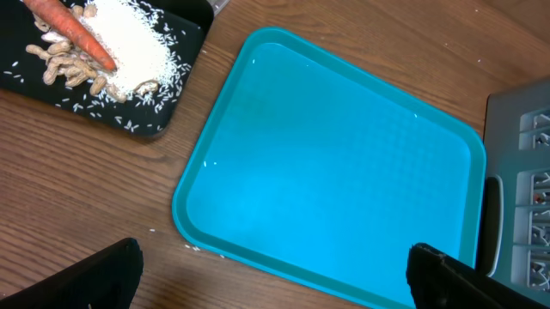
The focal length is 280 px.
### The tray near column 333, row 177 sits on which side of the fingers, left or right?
right

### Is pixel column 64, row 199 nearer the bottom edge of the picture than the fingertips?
no

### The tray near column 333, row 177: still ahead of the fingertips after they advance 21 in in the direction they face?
no

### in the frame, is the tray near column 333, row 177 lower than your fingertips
no

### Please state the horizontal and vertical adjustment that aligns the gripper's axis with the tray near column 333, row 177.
right by 3.0 in; down by 4.7 in

